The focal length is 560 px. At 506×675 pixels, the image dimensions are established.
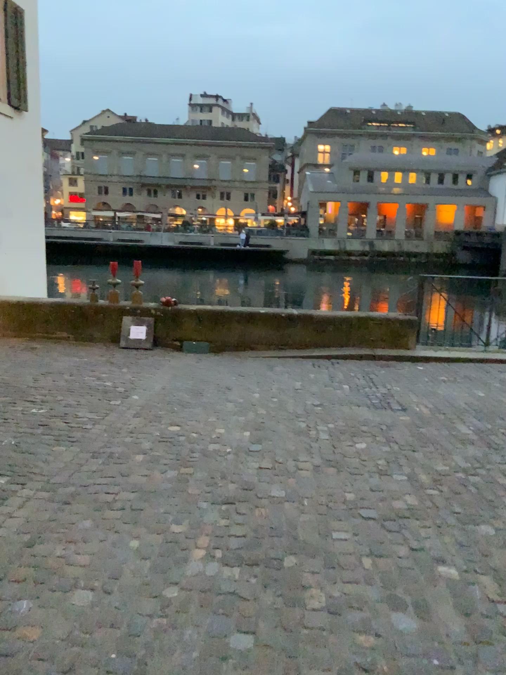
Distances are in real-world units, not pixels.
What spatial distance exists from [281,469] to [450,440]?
1.44 meters

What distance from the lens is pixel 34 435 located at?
4.05m

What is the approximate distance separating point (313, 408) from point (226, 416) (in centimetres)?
79

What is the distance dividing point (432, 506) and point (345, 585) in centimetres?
96

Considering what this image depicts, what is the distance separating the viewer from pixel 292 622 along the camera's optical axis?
2033mm

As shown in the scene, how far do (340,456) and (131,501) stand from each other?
146cm

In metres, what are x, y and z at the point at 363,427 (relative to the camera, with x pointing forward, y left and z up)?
(4.41, -0.88, -0.77)

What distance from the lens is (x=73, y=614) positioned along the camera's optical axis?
204cm

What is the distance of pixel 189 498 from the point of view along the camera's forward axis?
10.0 ft

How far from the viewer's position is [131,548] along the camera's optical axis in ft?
8.27

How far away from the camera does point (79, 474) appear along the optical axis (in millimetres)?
3357

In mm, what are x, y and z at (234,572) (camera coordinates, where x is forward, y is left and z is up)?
(2340, 73, -1016)

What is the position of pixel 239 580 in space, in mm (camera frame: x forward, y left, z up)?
(2281, 50, -1022)

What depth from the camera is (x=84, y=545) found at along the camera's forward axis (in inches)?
99.6

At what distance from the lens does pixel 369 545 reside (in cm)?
260

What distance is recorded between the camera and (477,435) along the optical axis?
14.0 ft

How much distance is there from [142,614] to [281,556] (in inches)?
27.1

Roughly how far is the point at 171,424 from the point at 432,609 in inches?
104
